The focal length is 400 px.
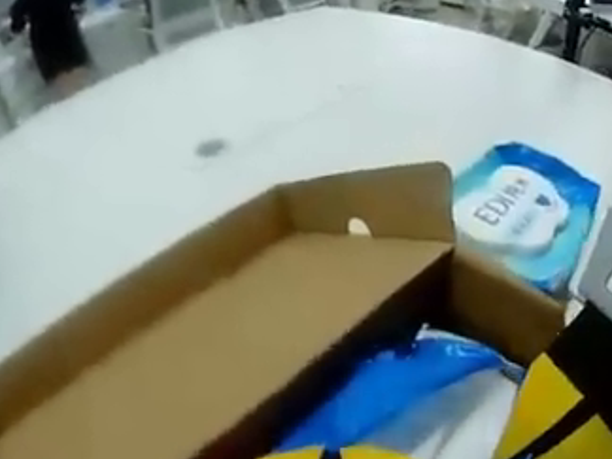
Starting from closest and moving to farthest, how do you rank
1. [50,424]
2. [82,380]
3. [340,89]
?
[50,424] < [82,380] < [340,89]

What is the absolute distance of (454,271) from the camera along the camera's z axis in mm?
177

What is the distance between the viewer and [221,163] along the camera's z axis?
426 millimetres

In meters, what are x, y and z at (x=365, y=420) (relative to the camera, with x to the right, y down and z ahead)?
(0.019, 0.063, 0.121)

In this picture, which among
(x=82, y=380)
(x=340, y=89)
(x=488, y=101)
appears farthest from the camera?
(x=340, y=89)

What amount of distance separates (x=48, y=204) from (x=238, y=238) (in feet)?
1.037

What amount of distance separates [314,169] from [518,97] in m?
0.338

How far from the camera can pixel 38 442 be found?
0.163 metres

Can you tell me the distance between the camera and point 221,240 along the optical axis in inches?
10.96

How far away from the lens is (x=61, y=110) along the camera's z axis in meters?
0.721

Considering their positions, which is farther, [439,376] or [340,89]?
[340,89]

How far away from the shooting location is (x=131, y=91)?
69.5 centimetres

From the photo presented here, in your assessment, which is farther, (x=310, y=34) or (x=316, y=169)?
(x=310, y=34)

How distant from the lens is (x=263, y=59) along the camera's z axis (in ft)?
2.297

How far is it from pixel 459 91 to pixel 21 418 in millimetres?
609

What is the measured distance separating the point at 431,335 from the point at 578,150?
375 millimetres

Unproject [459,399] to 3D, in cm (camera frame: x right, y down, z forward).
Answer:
(5.9, 6.5, 13.6)

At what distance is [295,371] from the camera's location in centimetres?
13.8

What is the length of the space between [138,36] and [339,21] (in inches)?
86.45

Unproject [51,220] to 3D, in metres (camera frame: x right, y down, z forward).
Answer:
(-0.299, -0.018, 0.402)

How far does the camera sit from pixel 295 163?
1.329 feet

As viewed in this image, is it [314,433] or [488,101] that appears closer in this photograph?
[314,433]

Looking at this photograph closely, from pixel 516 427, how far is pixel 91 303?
9.67 inches
